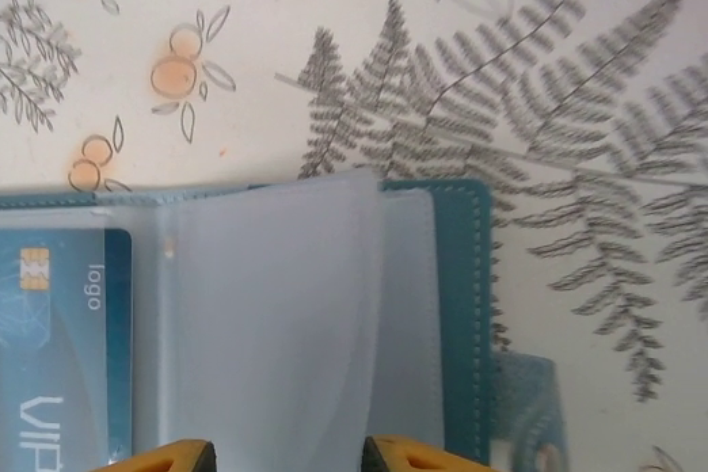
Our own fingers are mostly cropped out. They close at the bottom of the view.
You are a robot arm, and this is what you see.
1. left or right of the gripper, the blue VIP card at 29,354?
Left!
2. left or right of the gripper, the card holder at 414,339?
Right!
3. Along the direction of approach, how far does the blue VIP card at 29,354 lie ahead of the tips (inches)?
Around 2.0 inches to go.
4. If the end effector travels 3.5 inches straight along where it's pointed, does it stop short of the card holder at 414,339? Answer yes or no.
No.
